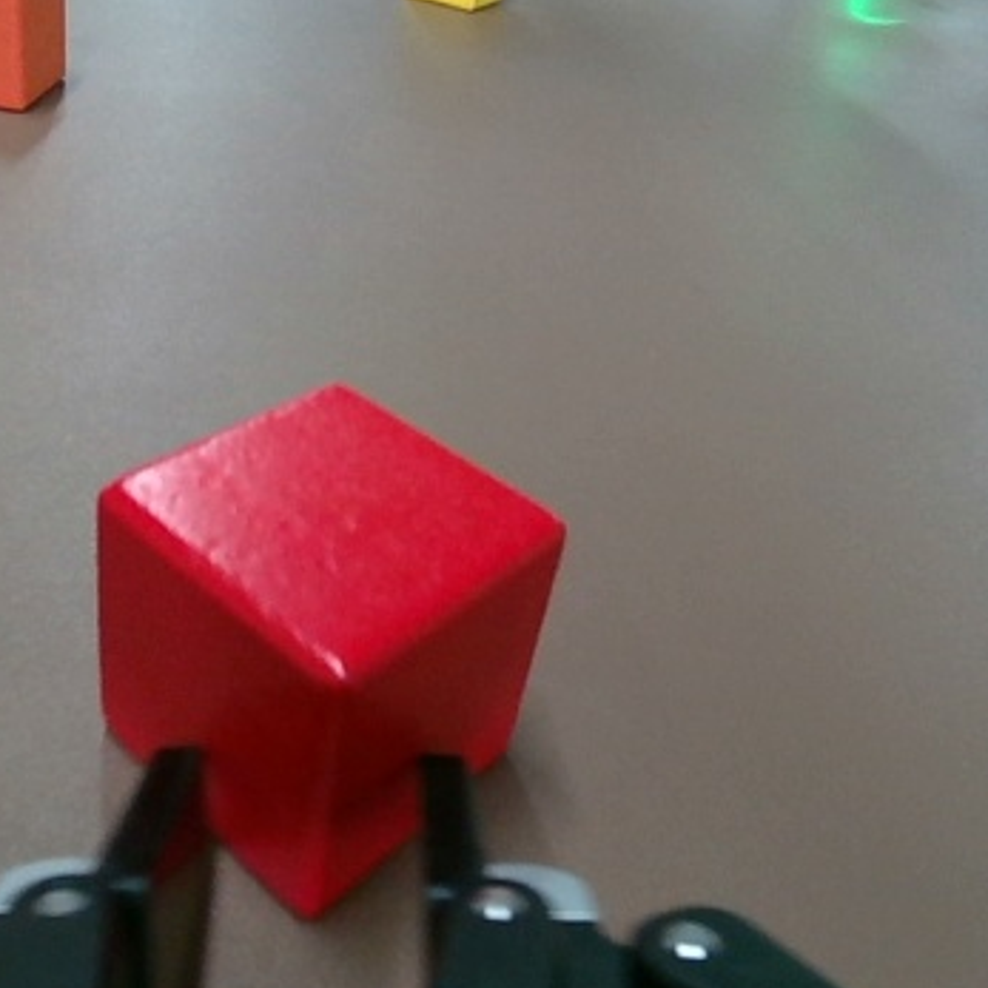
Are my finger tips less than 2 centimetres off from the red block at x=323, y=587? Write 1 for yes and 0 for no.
0
